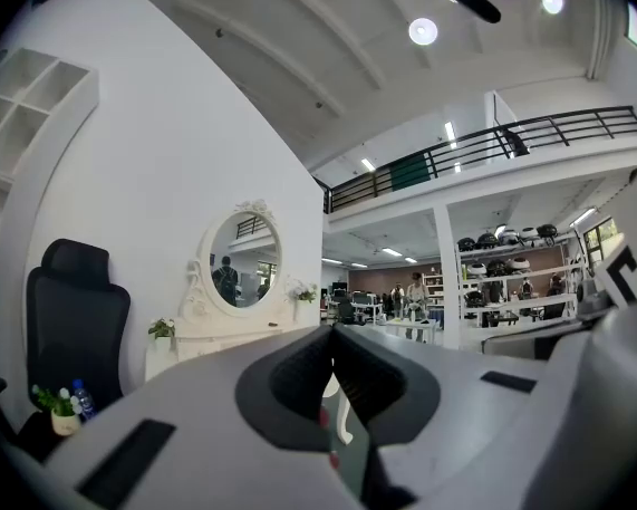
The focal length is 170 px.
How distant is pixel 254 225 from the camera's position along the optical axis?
3.426ft

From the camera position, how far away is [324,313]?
5.431m

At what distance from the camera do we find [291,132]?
412.5cm

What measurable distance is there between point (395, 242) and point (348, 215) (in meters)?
2.385

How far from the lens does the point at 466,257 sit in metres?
2.087

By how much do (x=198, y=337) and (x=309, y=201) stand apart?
4.221ft

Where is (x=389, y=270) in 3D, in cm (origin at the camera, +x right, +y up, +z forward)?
(300.9, -68.6, 674.7)

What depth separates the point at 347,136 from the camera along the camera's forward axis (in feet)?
12.867

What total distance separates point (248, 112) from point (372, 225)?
305.6 centimetres

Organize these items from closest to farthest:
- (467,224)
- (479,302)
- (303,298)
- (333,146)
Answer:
1. (303,298)
2. (479,302)
3. (467,224)
4. (333,146)

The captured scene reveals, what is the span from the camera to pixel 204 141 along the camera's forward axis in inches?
31.69

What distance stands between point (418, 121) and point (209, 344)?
5451mm

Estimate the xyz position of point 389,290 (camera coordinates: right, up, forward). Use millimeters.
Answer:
(2976, -1529, 6653)

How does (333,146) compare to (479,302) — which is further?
(333,146)

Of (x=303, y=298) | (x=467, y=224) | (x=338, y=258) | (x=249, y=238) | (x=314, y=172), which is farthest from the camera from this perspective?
(x=338, y=258)

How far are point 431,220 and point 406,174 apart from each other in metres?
1.283

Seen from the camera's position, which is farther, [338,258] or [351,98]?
[338,258]

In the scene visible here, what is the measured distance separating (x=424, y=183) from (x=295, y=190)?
235.8 cm

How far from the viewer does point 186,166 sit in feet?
2.429

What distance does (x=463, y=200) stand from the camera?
199.3 centimetres

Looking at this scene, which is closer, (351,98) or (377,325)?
(351,98)

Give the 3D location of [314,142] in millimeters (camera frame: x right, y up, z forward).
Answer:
(-166, 3353, 4398)

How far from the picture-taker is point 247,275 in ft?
3.196
